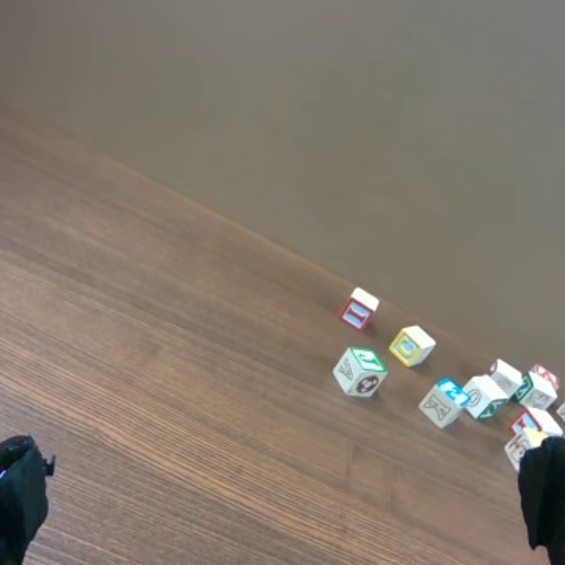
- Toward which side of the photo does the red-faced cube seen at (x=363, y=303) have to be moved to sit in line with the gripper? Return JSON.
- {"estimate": "left"}
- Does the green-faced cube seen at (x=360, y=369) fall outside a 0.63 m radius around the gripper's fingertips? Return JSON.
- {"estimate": false}
